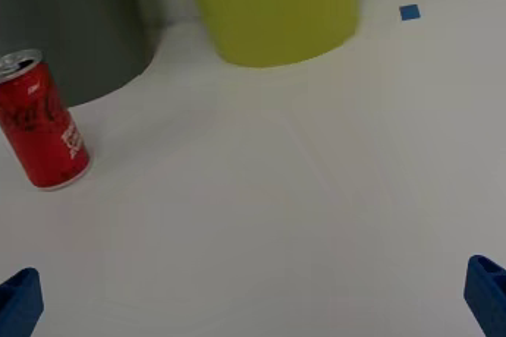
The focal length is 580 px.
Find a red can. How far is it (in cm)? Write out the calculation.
Position in the image: (22, 97)
Opposite edges: (3, 57), (67, 184)
Apparent span = √((67 - 3)² + (184 - 57)²) = 142 px
True span ≈ 11.3 cm
Depth = focal length · true span / apparent span = 580 · 11.3 / 142 = 46.2 cm
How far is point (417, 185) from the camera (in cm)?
37.1
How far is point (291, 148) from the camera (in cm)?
43.9
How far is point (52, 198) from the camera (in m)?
0.460
